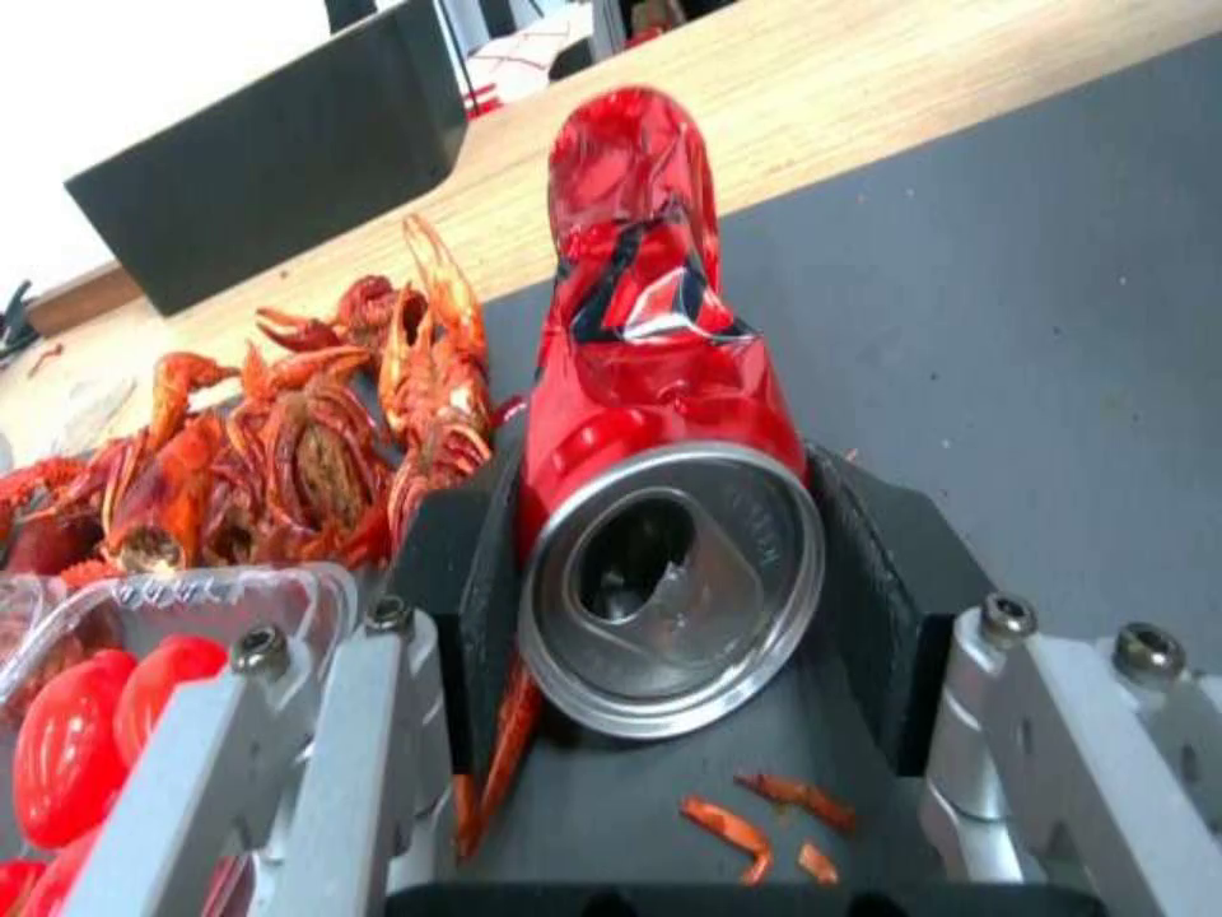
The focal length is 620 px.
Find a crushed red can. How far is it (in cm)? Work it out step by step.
Location: (672, 533)
Edges: (528, 414), (786, 410)
Size in pixels = sqrt((786 - 528)**2 + (414 - 410)**2) = 258 px
Actual size ~ 4.9 cm
Depth = focal length * actual size / size in pixels = 620 * 4.9 / 258 = 11.8 cm
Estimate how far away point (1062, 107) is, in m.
0.207
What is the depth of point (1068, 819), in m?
0.064
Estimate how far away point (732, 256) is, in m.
0.222
